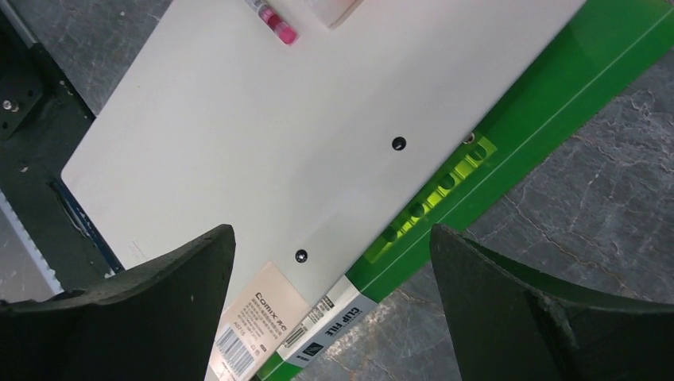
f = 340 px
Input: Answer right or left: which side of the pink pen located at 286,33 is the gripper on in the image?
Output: Right
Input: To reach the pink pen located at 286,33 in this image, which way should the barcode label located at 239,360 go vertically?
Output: Up
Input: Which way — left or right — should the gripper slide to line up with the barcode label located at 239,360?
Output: Left
